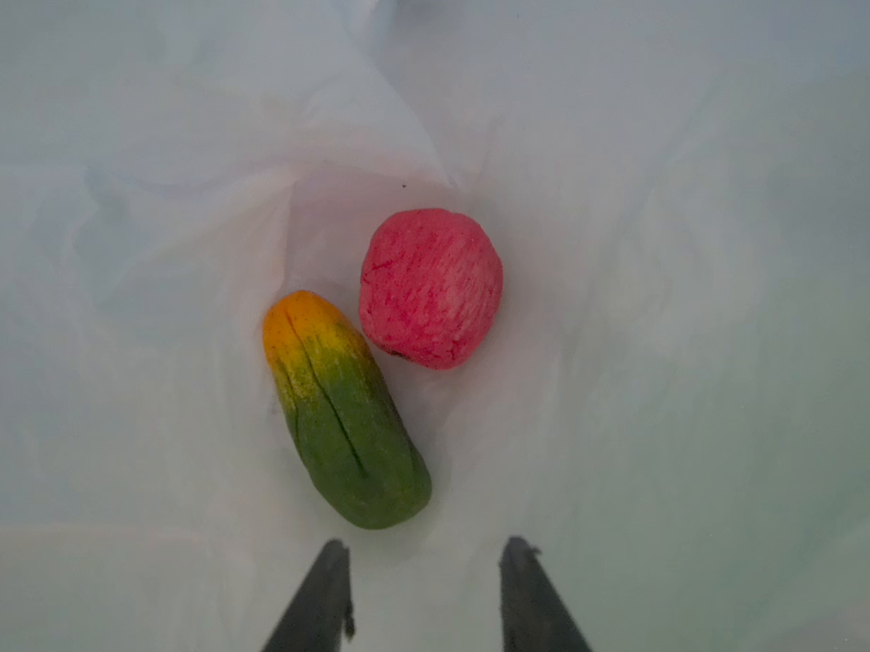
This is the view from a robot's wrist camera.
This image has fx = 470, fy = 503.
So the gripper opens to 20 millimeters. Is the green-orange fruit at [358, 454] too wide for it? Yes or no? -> yes
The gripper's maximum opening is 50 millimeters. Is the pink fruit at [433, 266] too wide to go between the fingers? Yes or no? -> yes
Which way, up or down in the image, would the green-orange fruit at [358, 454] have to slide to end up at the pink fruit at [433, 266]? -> up
